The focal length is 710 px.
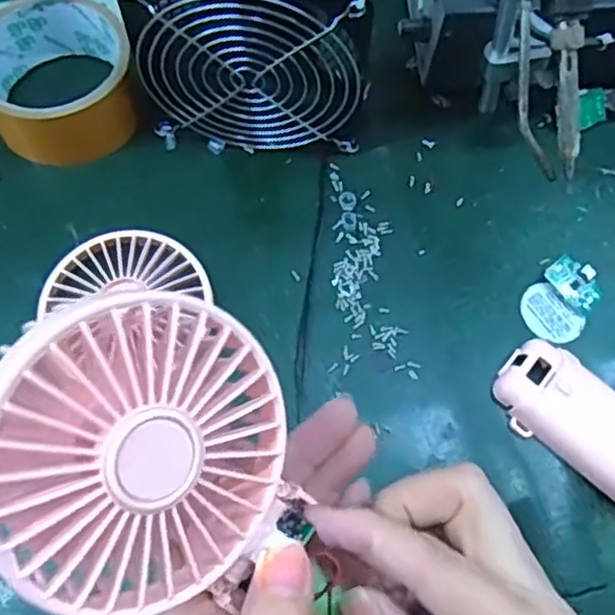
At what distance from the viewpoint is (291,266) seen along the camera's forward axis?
0.387m

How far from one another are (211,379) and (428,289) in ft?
0.662

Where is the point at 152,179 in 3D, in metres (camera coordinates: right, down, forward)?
(-0.089, -0.074, 0.404)

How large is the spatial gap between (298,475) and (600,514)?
0.557ft

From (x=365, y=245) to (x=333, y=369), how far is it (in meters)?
0.074

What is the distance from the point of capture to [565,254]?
0.387m

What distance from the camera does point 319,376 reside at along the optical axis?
1.196 ft

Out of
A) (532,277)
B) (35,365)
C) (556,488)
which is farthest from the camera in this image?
(532,277)

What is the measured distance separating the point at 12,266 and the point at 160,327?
226 mm

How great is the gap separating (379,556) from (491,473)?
0.131 metres

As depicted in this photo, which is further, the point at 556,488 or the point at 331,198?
the point at 331,198

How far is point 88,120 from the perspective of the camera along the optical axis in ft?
1.265

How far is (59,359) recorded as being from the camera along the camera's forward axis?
0.584 feet

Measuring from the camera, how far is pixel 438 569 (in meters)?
0.231

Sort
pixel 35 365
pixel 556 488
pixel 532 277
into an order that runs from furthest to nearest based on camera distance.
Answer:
pixel 532 277 → pixel 556 488 → pixel 35 365

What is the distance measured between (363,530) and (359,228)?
7.80 inches

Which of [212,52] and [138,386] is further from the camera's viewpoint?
[212,52]

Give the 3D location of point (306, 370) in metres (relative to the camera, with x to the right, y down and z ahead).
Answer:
(0.000, 0.032, 0.366)

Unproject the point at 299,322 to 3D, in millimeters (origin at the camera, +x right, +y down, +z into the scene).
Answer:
(-4, 8, 376)

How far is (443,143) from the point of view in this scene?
414 mm

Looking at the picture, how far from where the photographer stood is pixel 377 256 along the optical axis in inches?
15.35

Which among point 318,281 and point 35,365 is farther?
point 318,281

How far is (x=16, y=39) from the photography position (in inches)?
16.05
